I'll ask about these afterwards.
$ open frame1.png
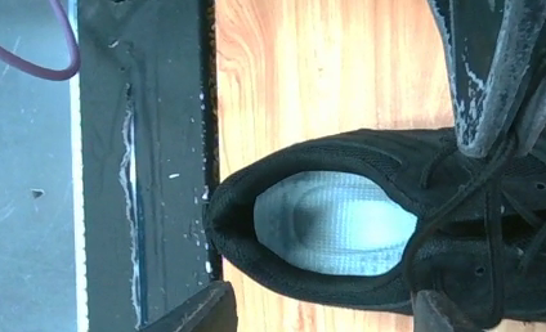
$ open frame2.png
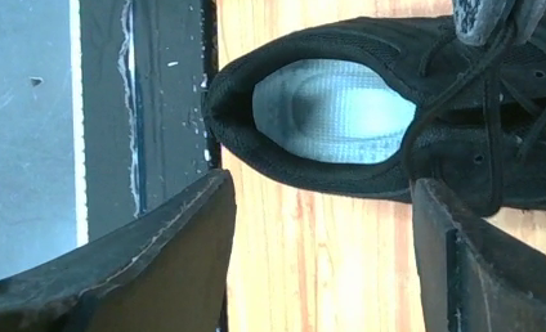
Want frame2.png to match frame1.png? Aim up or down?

Up

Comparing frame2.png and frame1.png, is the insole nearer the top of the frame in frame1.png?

No

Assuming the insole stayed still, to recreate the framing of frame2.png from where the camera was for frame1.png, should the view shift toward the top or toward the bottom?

Toward the bottom

